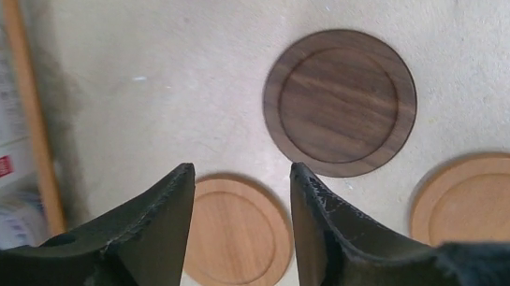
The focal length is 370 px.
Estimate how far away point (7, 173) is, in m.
0.24
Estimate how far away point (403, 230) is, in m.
0.23
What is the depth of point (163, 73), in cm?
24.7
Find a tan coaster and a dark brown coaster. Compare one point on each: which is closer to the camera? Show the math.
Tan coaster: pixel (240, 247), depth ≈ 25.0 cm
Dark brown coaster: pixel (339, 92), depth ≈ 21.6 cm
Compare the depths: 21.6 < 25.0
Answer: dark brown coaster
